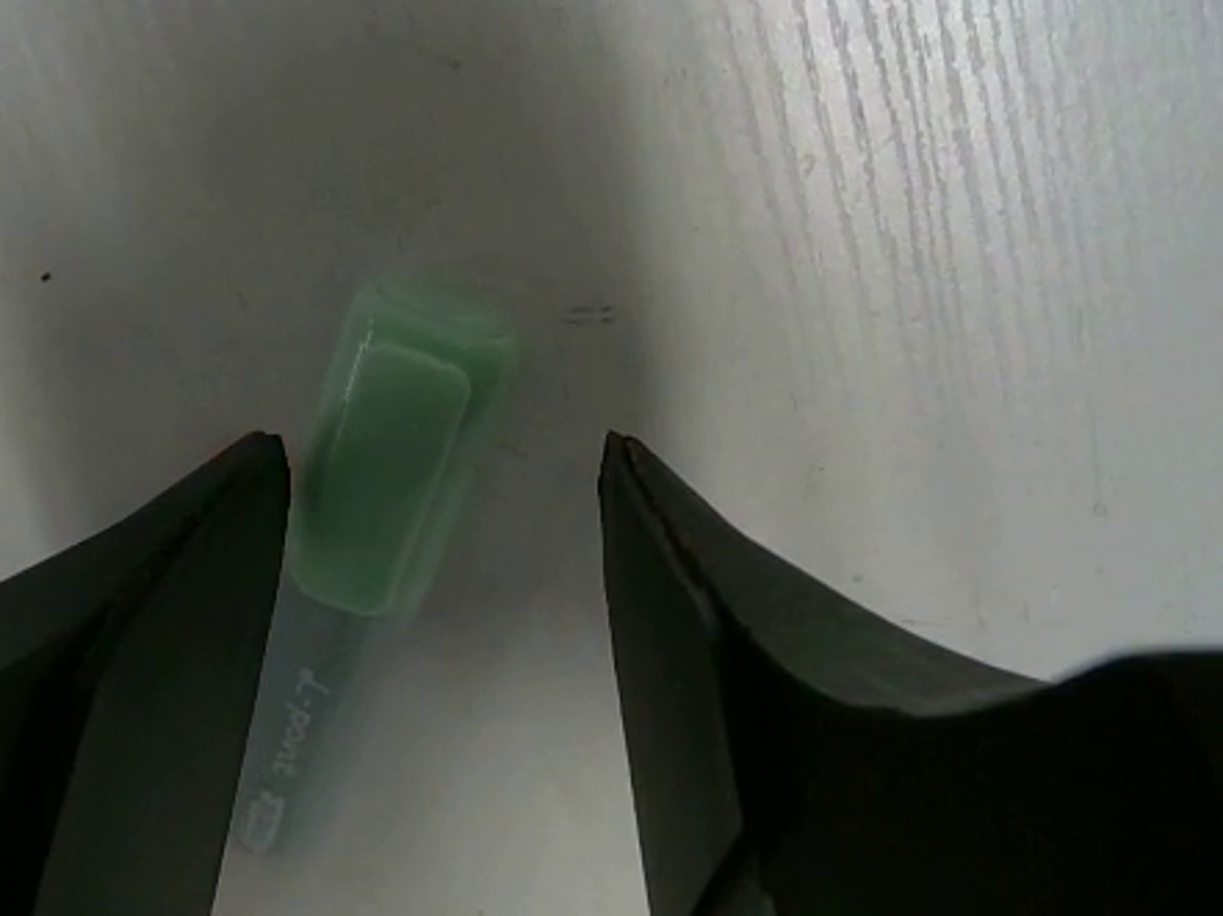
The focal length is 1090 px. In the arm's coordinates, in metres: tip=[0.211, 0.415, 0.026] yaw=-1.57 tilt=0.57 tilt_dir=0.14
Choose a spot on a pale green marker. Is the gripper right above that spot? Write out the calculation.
Pale green marker: pixel (421, 363)
Going straight down, the gripper lands at: (441, 460)
Offset right in the image ≈ -0.002 m
Offset up in the image ≈ 0.016 m
Image right, in the arm's axes = (cos(yaw), sin(yaw)) = (cos(-1.57), sin(-1.57)) = (0.001, -1.000)
Image up, in the arm's axes = (-sin(yaw), cos(yaw)) = (1.000, 0.001)
Move = offset right × image right + offset up × image up = -0.002 × (0.001, -1.000) + 0.016 × (1.000, 0.001) = (0.016, 0.002) m
New position = tip + move = (0.211, 0.415) + (0.016, 0.002) = (0.227, 0.417) m
Distance to move = √(0.016² + 0.002²) = 0.016 m
Lined up (within 0.02 m)? 0.016 < 0.02, so yes
